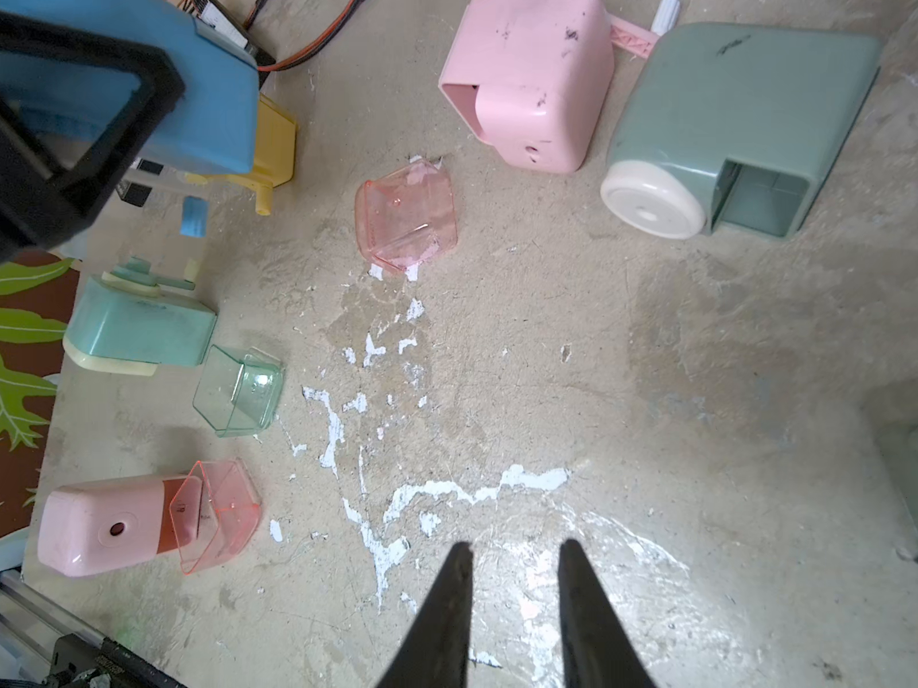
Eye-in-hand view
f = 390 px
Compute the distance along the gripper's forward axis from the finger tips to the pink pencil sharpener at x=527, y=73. 15.7cm.
